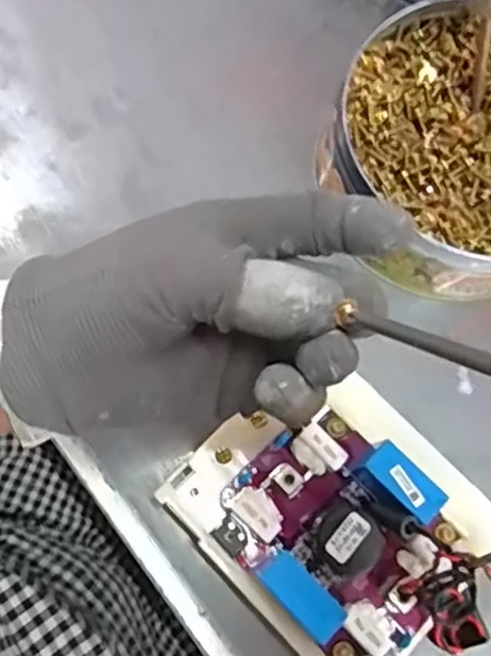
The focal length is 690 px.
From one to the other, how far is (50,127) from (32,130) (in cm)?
1.1

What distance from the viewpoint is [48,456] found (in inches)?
19.89

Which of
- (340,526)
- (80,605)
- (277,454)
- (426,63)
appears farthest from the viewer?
(80,605)

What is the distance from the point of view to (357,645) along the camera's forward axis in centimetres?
31.0

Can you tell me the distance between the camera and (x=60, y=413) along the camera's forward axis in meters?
0.245

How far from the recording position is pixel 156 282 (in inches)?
8.63

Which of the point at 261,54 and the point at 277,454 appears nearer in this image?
the point at 277,454

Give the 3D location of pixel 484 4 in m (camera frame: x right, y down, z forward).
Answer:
(0.111, -0.152, 0.334)

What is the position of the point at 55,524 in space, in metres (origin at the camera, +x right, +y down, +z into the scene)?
(-0.137, 0.142, 0.493)

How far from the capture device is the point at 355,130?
1.180 feet

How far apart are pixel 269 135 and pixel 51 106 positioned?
13.1 cm

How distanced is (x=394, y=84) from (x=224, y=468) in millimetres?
216

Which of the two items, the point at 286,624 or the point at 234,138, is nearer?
the point at 286,624

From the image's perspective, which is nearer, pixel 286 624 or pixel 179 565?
pixel 286 624

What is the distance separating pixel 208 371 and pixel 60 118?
223 millimetres

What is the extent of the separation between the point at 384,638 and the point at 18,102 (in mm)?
337

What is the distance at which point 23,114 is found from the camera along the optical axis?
389 mm

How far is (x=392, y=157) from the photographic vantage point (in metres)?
0.363

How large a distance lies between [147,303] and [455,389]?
0.711 ft

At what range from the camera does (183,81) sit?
16.28 inches

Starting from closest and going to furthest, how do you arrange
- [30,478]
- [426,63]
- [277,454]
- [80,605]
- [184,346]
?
[184,346] < [277,454] < [426,63] < [80,605] < [30,478]

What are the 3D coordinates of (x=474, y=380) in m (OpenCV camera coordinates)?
(0.121, 0.027, 0.383)

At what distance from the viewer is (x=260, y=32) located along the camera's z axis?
421 millimetres
